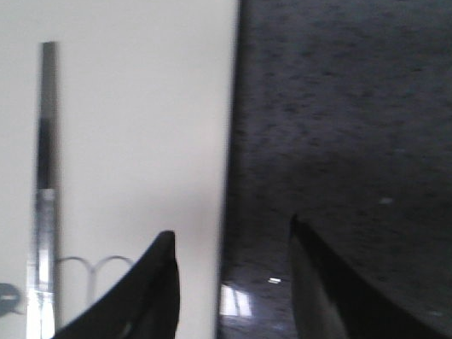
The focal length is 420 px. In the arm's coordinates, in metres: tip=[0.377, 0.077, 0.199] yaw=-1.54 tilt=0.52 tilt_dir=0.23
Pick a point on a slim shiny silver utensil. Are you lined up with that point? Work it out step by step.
Slim shiny silver utensil: at (42, 274)
Spot straight below the gripper: (255, 236)
Gap right in the image ≈ -0.106 m
Gap up in the image ≈ -0.016 m
Image right, in the arm's axes = (cos(yaw), sin(yaw)) = (cos(-1.54), sin(-1.54)) = (0.031, -1.000)
Image up, in the arm's axes = (-sin(yaw), cos(yaw)) = (1.000, 0.031)
Move = gap right × image right + gap up × image up = -0.106 × (0.031, -1.000) + (-0.016) × (1.000, 0.031) = (-0.019, 0.106) m
Goal = tip + move = (0.377, 0.077) + (-0.019, 0.106) = (0.358, 0.183) m
Length of the move = √((-0.019)² + 0.106²) = 0.108 m
Lined up (within 0.02 m)? 0.108 ≥ 0.02, so no
